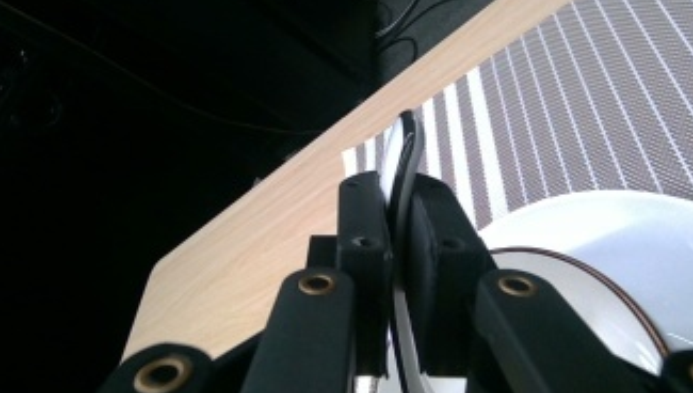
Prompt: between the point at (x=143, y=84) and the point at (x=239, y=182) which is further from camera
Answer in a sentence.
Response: Comparing the point at (x=143, y=84) with the point at (x=239, y=182), the object at greater depth is the point at (x=239, y=182).

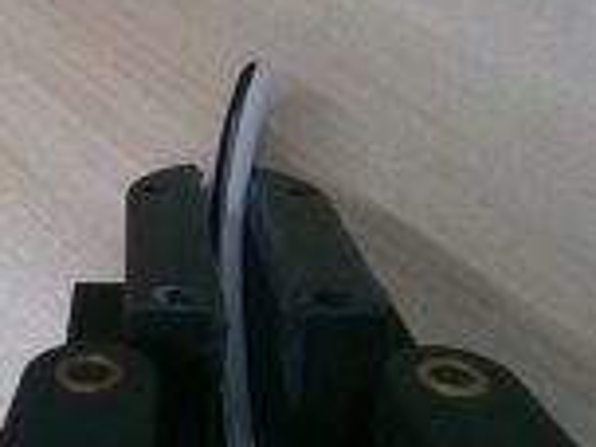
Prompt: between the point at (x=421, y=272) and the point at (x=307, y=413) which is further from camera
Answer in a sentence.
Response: Comparing the point at (x=421, y=272) with the point at (x=307, y=413), the object at greater depth is the point at (x=421, y=272).

